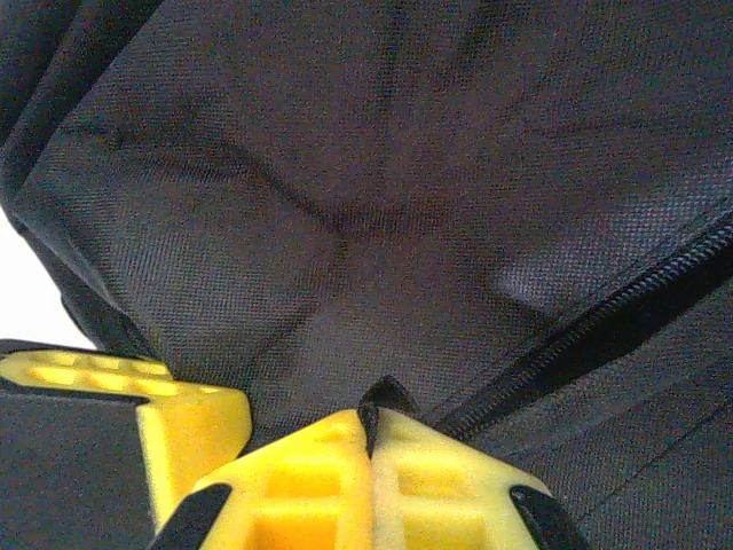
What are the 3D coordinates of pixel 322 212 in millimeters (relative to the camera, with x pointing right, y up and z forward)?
(-14, 20, 146)

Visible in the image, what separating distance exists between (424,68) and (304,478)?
0.11 m

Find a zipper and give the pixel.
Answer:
(619, 315)

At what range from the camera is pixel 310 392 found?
14.1cm

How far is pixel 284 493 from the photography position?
2.84 inches

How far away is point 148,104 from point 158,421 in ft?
0.32

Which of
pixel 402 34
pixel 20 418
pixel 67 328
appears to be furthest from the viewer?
pixel 67 328

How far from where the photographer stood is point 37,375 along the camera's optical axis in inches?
4.39

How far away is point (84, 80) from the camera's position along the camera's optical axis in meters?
0.15

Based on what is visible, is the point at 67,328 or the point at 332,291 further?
the point at 67,328

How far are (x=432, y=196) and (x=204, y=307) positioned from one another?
7.8 centimetres

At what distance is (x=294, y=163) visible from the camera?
14.2cm

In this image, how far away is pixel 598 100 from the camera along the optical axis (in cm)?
12.1

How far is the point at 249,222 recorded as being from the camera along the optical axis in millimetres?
140

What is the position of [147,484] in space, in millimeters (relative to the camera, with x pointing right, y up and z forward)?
(-50, -48, 103)

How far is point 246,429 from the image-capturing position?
0.14 meters

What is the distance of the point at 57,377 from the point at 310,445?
79 millimetres
